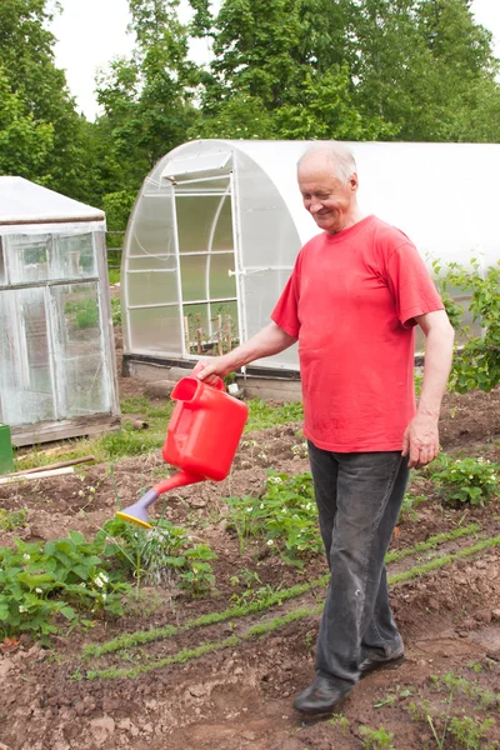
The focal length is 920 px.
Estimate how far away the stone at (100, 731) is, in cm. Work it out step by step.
Endpoints: (100, 716), (100, 747)
Actual span ≈ 9.4 cm
Span in pixels = 747 − 716 = 31 px
Depth = focal length × actual span ÷ span in pixels = 920 × 9.4 ÷ 31 = 279.0 cm
